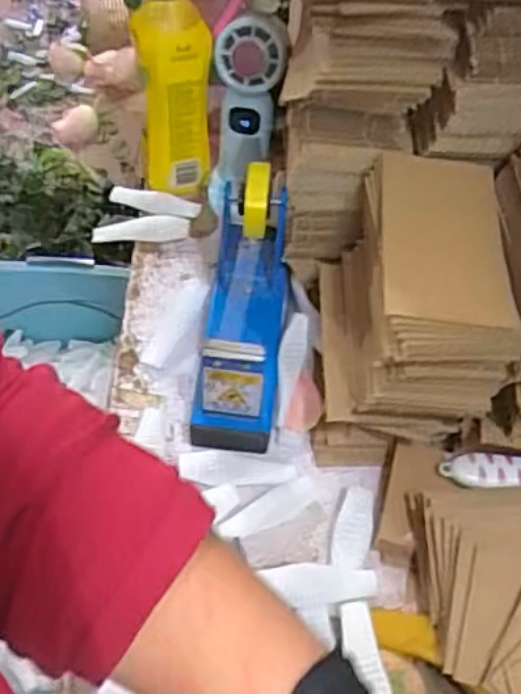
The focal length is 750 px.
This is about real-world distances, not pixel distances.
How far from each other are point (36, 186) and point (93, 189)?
0.536 feet

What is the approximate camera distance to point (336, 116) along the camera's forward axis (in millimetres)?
509

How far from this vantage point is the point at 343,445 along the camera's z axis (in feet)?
1.909

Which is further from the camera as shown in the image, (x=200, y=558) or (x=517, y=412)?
(x=517, y=412)

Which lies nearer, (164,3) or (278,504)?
(278,504)

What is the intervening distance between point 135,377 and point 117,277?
2.434 ft

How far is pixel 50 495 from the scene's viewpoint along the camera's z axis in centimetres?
27.0

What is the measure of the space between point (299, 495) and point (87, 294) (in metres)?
0.903

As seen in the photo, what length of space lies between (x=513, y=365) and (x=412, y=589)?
0.552 feet

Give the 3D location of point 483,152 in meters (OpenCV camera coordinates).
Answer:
(0.157, -0.136, 0.522)

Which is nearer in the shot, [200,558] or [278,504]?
[200,558]

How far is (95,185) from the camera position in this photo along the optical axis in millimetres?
2168

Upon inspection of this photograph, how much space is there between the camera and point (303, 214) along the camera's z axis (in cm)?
59.2

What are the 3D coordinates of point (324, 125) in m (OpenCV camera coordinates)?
(0.045, -0.155, 0.516)

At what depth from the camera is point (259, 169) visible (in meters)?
0.557

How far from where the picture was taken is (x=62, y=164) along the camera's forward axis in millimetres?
2309

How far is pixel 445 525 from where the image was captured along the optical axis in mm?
494

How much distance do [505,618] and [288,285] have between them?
1.011 feet

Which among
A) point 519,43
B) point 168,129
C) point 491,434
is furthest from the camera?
point 168,129

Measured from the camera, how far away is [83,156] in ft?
7.554

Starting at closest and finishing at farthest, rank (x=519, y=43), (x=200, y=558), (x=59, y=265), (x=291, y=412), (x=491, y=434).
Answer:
1. (x=200, y=558)
2. (x=519, y=43)
3. (x=491, y=434)
4. (x=291, y=412)
5. (x=59, y=265)

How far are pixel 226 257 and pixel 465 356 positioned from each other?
285 millimetres

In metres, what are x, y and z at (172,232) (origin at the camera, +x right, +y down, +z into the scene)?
(-0.084, -0.109, 0.708)
